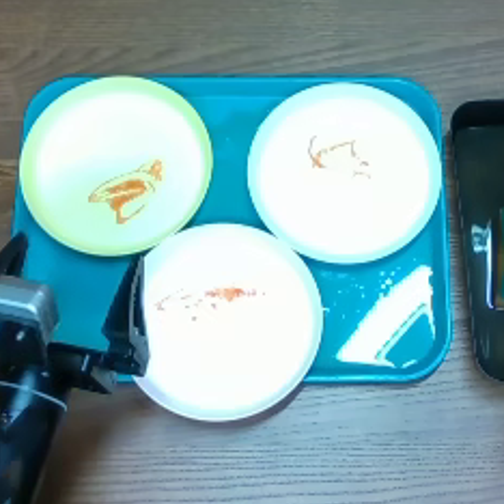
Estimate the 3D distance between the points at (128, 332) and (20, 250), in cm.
13.2
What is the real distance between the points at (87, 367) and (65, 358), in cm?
1.9
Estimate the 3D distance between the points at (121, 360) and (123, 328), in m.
0.035
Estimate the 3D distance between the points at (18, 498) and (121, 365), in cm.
11.6
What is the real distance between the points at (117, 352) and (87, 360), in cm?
2.7
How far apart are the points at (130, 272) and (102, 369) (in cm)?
7.4
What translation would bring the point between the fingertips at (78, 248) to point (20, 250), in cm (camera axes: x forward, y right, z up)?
1.1, -4.8, -0.3
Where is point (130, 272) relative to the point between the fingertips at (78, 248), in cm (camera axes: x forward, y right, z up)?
-3.0, 4.4, -1.5
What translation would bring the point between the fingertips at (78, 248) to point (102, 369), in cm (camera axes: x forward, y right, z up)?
-3.7, 2.5, -8.6
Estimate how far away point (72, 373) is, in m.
0.694
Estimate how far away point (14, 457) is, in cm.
63.3
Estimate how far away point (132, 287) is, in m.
0.729
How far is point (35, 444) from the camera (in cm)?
67.9
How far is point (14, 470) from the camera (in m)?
0.631
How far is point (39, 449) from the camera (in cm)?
68.2
